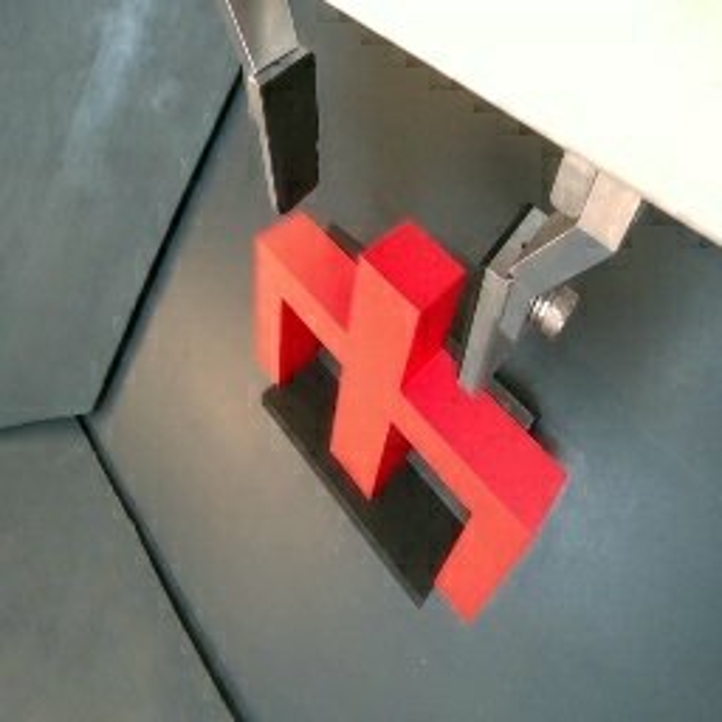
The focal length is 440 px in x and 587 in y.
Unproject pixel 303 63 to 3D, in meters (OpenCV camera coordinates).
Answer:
(-0.016, -0.072, 0.141)

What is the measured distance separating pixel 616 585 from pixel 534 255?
0.548 ft

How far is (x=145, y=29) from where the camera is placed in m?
0.29

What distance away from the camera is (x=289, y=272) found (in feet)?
0.67

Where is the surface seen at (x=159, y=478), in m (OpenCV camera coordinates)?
(-0.149, 0.068, 0.336)

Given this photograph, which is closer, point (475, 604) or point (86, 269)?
point (475, 604)

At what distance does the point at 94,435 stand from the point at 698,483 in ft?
1.37

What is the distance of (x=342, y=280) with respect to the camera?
208 millimetres

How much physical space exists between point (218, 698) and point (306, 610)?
0.260 ft

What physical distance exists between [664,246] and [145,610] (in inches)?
14.02

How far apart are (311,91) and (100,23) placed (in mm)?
231

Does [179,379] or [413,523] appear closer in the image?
[413,523]

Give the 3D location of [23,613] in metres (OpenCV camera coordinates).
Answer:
(-0.227, 0.131, 0.301)

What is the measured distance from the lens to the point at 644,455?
0.20 meters

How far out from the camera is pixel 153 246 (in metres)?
0.33

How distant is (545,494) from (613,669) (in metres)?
0.09

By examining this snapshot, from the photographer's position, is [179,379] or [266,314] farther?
[179,379]

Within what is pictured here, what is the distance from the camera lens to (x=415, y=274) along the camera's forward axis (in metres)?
0.17

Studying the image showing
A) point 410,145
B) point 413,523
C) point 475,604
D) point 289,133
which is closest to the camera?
point 289,133

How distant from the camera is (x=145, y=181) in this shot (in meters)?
0.32

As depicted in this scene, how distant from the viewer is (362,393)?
198mm

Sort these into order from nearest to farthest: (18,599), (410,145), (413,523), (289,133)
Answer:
(289,133)
(413,523)
(410,145)
(18,599)

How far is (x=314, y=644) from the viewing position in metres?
0.27
